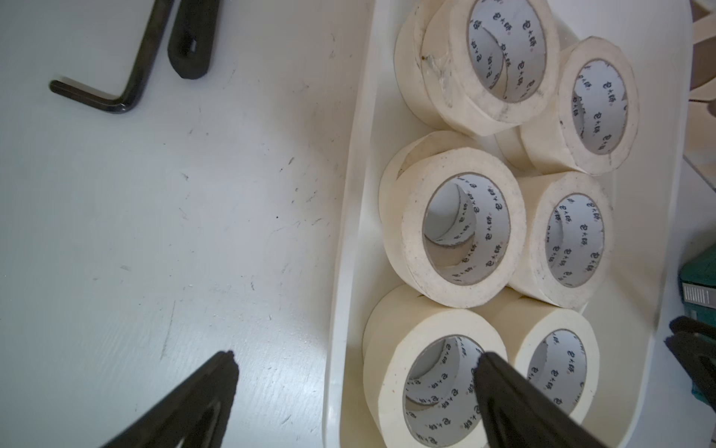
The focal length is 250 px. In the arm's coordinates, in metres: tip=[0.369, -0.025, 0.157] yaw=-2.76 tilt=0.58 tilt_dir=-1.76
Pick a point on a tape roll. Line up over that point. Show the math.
Tape roll: at (426, 341)
Spot straight below the gripper: (305, 283)
Error right in the image ~ 0.074 m
Error up in the image ~ -0.027 m
Image right, in the arm's axes = (cos(yaw), sin(yaw)) = (cos(-2.76), sin(-2.76)) = (-0.928, -0.372)
Image up, in the arm's axes = (-sin(yaw), cos(yaw)) = (0.372, -0.928)
Move = error right * image right + error up * image up = 0.074 * (-0.928, -0.372) + (-0.027) * (0.372, -0.928) = (-0.079, -0.002) m
Goal = tip + move = (0.369, -0.025) + (-0.079, -0.002) = (0.290, -0.027) m
Distance to move = sqrt((-0.079)**2 + (-0.002)**2) = 0.079 m
Lined up before moving (within 0.02 m)? 0.079 >= 0.02, so no
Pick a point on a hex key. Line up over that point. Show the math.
Hex key: at (120, 105)
Spot straight below the gripper: (305, 283)
Error right in the image ~ -0.131 m
Error up in the image ~ 0.130 m
Image right, in the arm's axes = (cos(yaw), sin(yaw)) = (cos(-2.76), sin(-2.76)) = (-0.928, -0.372)
Image up, in the arm's axes = (-sin(yaw), cos(yaw)) = (0.372, -0.928)
Move = error right * image right + error up * image up = -0.131 * (-0.928, -0.372) + 0.130 * (0.372, -0.928) = (0.170, -0.072) m
Goal = tip + move = (0.369, -0.025) + (0.170, -0.072) = (0.539, -0.097) m
Distance to move = sqrt(0.170**2 + (-0.072)**2) = 0.185 m
Lined up before moving (within 0.02 m)? 0.185 >= 0.02, so no
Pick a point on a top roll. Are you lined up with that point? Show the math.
Top roll: at (565, 142)
Spot straight below the gripper: (305, 283)
Error right in the image ~ 0.195 m
Error up in the image ~ 0.113 m
Image right, in the arm's axes = (cos(yaw), sin(yaw)) = (cos(-2.76), sin(-2.76)) = (-0.928, -0.372)
Image up, in the arm's axes = (-sin(yaw), cos(yaw)) = (0.372, -0.928)
Move = error right * image right + error up * image up = 0.195 * (-0.928, -0.372) + 0.113 * (0.372, -0.928) = (-0.139, -0.177) m
Goal = tip + move = (0.369, -0.025) + (-0.139, -0.177) = (0.230, -0.202) m
Distance to move = sqrt((-0.139)**2 + (-0.177)**2) = 0.225 m
Lined up (within 0.02 m)? 0.225 >= 0.02, so no
